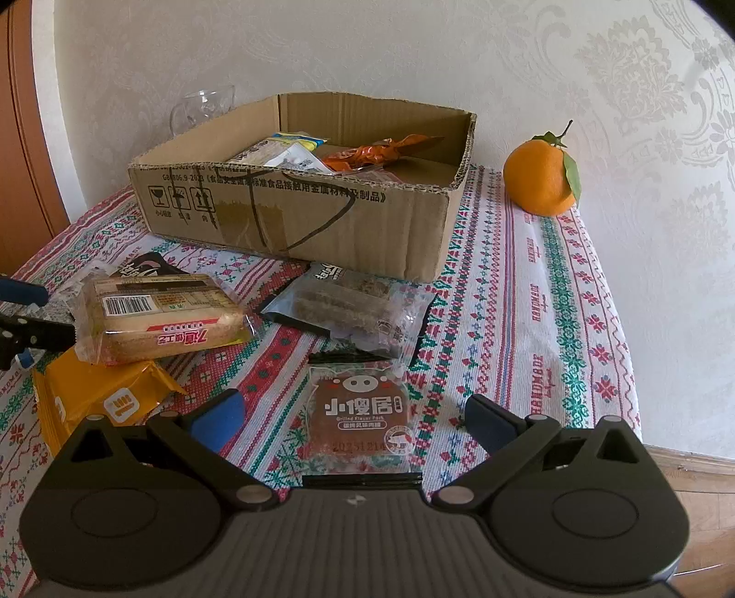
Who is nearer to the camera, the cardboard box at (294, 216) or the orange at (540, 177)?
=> Comparing the cardboard box at (294, 216) and the orange at (540, 177), the smaller distance from the camera belongs to the cardboard box.
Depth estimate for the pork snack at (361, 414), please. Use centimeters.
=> Looking through the camera, the pork snack at (361, 414) is about 14.6 cm away.
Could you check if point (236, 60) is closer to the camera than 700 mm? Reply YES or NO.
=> YES.
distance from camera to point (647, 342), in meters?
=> The camera is separated from point (647, 342) by 0.422 m.
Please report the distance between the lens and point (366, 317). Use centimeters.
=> Point (366, 317) appears at a camera distance of 17.5 cm.
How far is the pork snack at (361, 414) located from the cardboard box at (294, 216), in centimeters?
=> The direct distance between the pork snack at (361, 414) and the cardboard box at (294, 216) works out to 12.2 cm.
